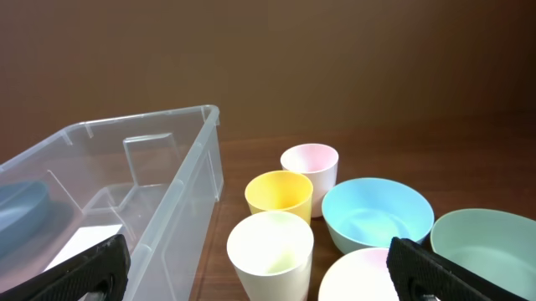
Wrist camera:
Q: Across the image, toward the mint green round bowl at pixel (x=482, y=238), which way does the pale pink round plastic bowl at pixel (x=356, y=280) need to go? Left or right? Answer in JSON.
A: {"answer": "right"}
Q: hey, in this photo is the blue bowl at pixel (x=374, y=210) on the left or right side of the mint green round bowl at pixel (x=482, y=238)? Answer in JSON.
A: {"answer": "left"}
Q: Hey, if I want the gripper to keep clear of the pale pink round plastic bowl at pixel (x=356, y=280), should it head down or up in the picture? Answer in JSON.
A: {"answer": "up"}
Q: If the robot picked up the blue bowl at pixel (x=374, y=210) and carried it over to the pale pink round plastic bowl at pixel (x=356, y=280), would it move up or down in the image? Answer in JSON.
A: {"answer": "down"}
